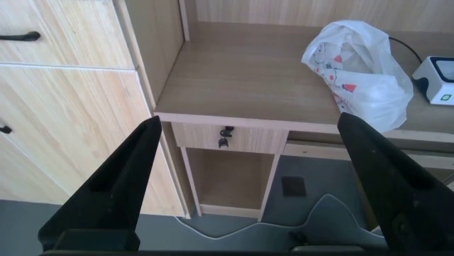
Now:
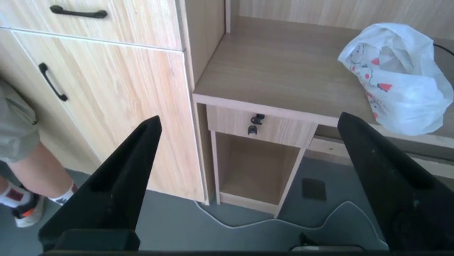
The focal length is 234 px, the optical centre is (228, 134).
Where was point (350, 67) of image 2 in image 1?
[314, 68]
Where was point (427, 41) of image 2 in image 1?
[383, 36]
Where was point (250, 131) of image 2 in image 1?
[221, 144]
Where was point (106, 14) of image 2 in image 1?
[38, 36]
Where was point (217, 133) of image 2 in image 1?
[187, 148]
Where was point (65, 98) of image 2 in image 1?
[9, 130]
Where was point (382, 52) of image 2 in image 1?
[343, 49]
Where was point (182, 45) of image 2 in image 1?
[134, 63]
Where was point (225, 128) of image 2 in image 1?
[195, 143]
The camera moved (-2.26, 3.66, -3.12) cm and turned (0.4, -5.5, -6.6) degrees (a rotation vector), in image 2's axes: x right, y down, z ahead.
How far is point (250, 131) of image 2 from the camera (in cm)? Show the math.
In image 1: (221, 144)
Lens distortion: small
Without the rotation = (221, 144) rotated by (-0.4, 5.5, 6.6) degrees = (242, 146)
Parallax in y = 146 − 131 = 15 px
Pixels from centre = 146 − 134 = 12 px
Depth = (focal length × move down − pixels from centre × move ahead) ÷ parallax = (234 × 3.66 − 12 × (-3.12)) ÷ 15 = (856.44 − (-37.44)) ÷ 15 = 893.88 ÷ 15 = 59.6 cm
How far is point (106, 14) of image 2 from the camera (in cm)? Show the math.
In image 1: (38, 36)
Lens distortion: small
Without the rotation = (38, 36) rotated by (-0.4, 5.5, 6.6) degrees = (84, 26)
Parallax in x = 84 − 106 = -22 px
Pixels from centre = 84 − 228 = -144 px
Depth = (focal length × move right − pixels from centre × move ahead) ÷ parallax = (234 × (-2.26) − (-144) × (-3.12)) ÷ (-22) = (-528.84 − 449.28) ÷ (-22) = -978.12 ÷ (-22) = 44.5 cm
